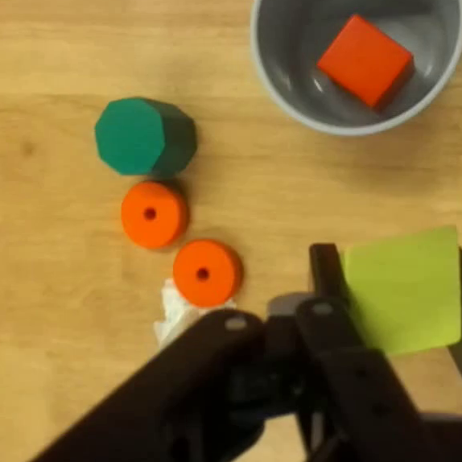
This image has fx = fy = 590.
which is deeper the red block at [365, 62] or the yellow block at [408, 293]
Answer: red block
Camera distance of the green block at [135, 137], in centimeters? Just the number.
Answer: 28.4
Planning a pinch grasp on the red block at [365, 62]: how wide is it, in centimeters? Just the number.
Answer: 3.6
How far apart are the yellow block at [408, 293] and the green block at [135, 137] in real space, point to point, in centimeters? Just the number.
Answer: 18.3
